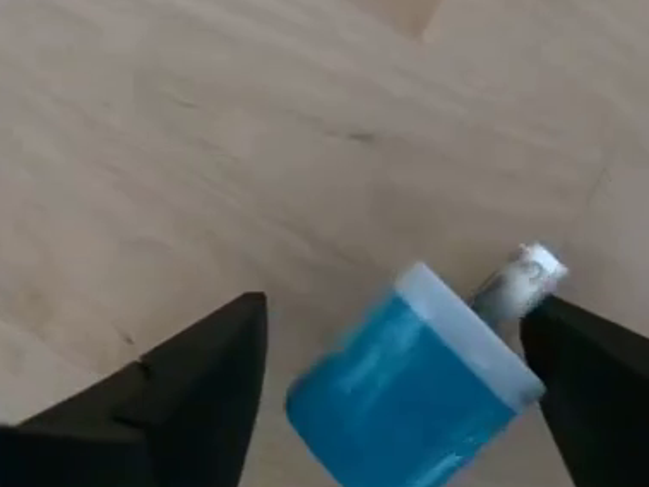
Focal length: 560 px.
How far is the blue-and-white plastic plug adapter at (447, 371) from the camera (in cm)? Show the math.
Physical span ≈ 2.9 cm
Edges: (384, 298), (500, 431)
Apparent span = sqrt((500 - 384)^2 + (431 - 298)^2) = 176 px
Depth = focal length * physical span / apparent span = 560 * 2.9 / 176 = 9.2 cm
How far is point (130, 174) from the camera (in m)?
0.118
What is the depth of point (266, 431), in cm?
11.9
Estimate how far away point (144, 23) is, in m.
0.117
